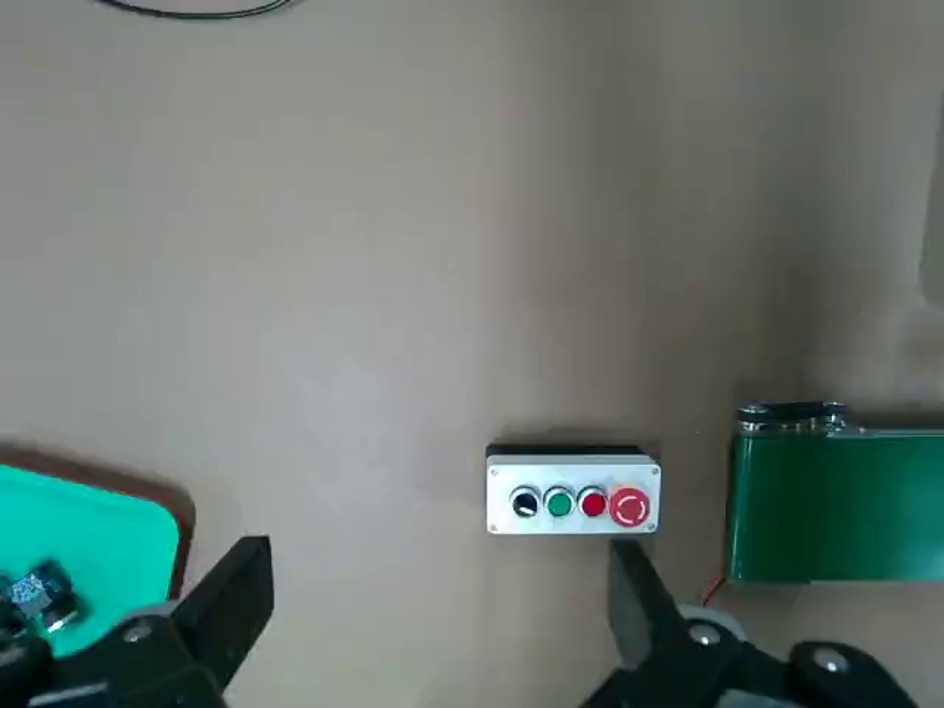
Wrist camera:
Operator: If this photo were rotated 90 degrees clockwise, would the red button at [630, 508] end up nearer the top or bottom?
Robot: bottom
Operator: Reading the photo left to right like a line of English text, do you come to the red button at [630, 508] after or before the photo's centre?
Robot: after
